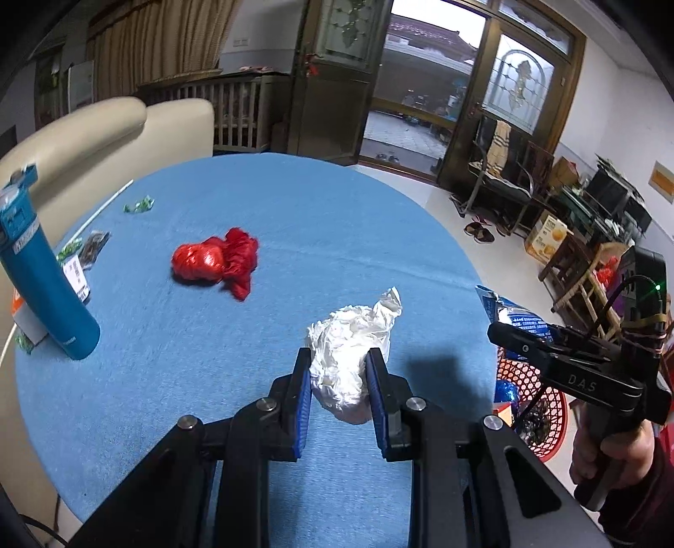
Q: Distance from camera: which is greater, the point at (421,404) or the point at (410,195)?
A: the point at (410,195)
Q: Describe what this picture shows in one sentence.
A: A black two-jawed gripper holds a crumpled silvery-white wrapper over a round table with a blue cover, with a red bundle and a blue bottle also on the table and an open door in the background.
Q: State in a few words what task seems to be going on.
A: Picking up crumpled trash from a table
Q: What's the depth of the crumpled white wrapper @ (351,357) in this frame? (Unit: cm)
A: 11.3 cm
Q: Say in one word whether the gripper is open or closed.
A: Closed
